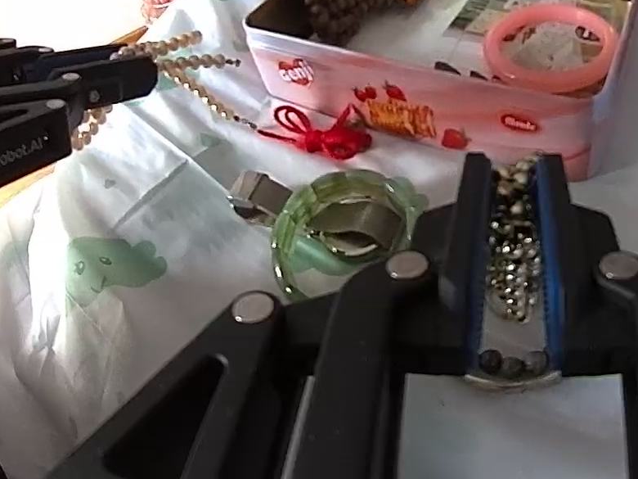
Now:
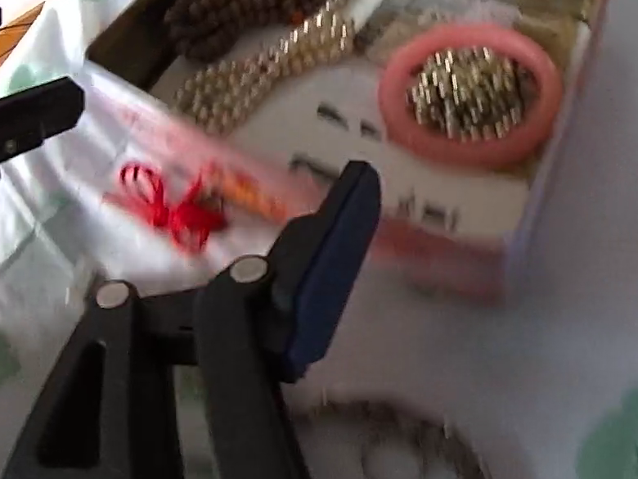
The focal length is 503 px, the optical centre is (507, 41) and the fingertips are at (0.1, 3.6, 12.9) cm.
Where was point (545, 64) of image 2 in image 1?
[604, 26]
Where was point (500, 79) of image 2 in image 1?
[572, 38]
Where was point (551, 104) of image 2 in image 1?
[611, 50]
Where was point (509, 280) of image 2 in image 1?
[596, 135]
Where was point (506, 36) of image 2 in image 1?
[573, 11]
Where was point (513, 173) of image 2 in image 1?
[587, 97]
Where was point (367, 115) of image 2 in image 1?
[474, 66]
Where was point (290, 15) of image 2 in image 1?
out of view
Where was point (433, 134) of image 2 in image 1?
[527, 72]
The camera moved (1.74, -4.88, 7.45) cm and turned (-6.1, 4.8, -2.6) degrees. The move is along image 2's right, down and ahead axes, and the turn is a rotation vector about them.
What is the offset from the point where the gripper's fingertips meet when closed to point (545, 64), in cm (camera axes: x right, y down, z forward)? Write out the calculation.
In image 1: (604, 26)
Lens distortion: small
Without the rotation = (604, 26) rotated by (6.1, -4.8, 2.6) degrees = (563, -24)
Shift in y = -24 − 64 = -88 px
Pixels from centre = -24 − 41 = -65 px
Depth = (focal length × move down − pixels from centre × move ahead) / shift = (503 × (-4.88) − (-65) × 7.45) / (-88) = (-2454.64 − (-484.25)) / (-88) = -1970.39 / (-88) = 22.4 cm
Right of the camera = (x − centre x) × depth / focal length = (545 − 507) × 22.4 / 503 = 1.7 cm
Down from the camera = (y − centre y) × depth / focal length = (64 − 41) × 22.4 / 503 = 1.0 cm
Offset = (right, down, depth) − fingertips = (1.7, 1.0, 22.4) − (0.1, 3.6, 12.9) = (1.6, -2.6, 9.5) cm
Is that point where the fingertips would close? no
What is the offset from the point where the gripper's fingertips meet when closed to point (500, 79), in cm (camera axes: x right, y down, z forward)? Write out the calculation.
In image 1: (572, 38)
Lens distortion: small
Without the rotation = (572, 38) rotated by (6.1, -4.8, 2.6) degrees = (531, -14)
Shift in y = -14 − 79 = -93 px
Pixels from centre = -14 − 41 = -55 px
Depth = (focal length × move down − pixels from centre × move ahead) / shift = (503 × (-4.88) − (-55) × 7.45) / (-93) = (-2454.64 − (-409.75)) / (-93) = -2044.89 / (-93) = 22.0 cm
Right of the camera = (x − centre x) × depth / focal length = (500 − 507) × 22.0 / 503 = -0.3 cm
Down from the camera = (y − centre y) × depth / focal length = (79 − 41) × 22.0 / 503 = 1.7 cm
Offset = (right, down, depth) − fingertips = (-0.3, 1.7, 22.0) − (0.1, 3.6, 12.9) = (-0.4, -1.9, 9.1) cm
Is that point where the fingertips would close? no
